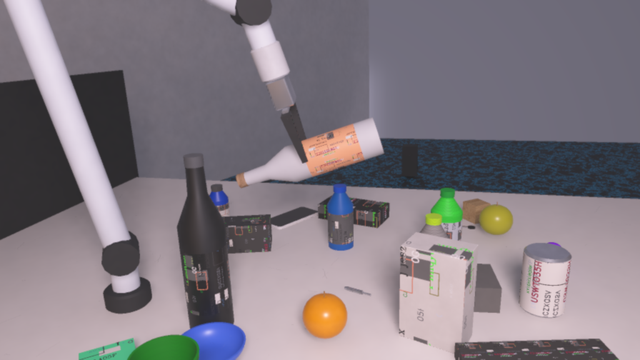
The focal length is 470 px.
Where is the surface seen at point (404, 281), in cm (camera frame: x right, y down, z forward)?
(13.2, 15.8, 73.2)

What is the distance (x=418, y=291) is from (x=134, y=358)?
1.348ft

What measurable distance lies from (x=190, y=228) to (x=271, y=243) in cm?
41.7

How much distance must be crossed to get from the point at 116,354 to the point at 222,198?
21.68 inches

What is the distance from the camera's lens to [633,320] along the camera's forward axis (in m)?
0.78

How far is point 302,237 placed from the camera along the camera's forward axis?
1.16m

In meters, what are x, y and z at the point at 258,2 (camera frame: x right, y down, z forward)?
(-0.108, -0.310, 0.819)

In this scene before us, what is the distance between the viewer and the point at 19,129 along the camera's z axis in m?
1.25

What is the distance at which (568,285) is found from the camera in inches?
35.39

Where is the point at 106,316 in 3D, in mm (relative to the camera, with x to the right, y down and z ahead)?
(-387, 247, 850)

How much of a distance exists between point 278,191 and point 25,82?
771 mm

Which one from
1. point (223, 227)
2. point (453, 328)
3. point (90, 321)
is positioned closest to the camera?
point (453, 328)

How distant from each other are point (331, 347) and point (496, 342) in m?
0.25

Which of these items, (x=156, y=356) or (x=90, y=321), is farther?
(x=90, y=321)

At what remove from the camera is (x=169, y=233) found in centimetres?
121.5

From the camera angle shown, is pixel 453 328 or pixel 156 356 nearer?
pixel 156 356

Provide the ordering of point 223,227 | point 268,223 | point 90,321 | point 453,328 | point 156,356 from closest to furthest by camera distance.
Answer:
point 156,356
point 453,328
point 223,227
point 90,321
point 268,223

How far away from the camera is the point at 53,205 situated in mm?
1370

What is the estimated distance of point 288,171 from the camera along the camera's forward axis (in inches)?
36.47

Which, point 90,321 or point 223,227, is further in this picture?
point 90,321

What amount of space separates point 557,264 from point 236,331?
53.3cm

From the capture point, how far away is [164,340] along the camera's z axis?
624 mm

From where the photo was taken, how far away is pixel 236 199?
4.781 feet
